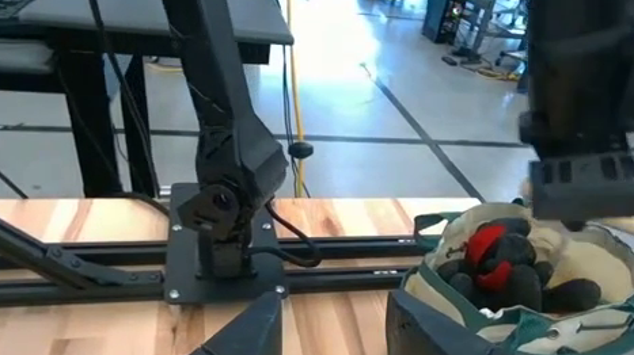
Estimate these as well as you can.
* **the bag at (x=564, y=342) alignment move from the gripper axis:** 18 centimeters right, 13 centimeters down.
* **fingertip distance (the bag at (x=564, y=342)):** 29 centimeters.
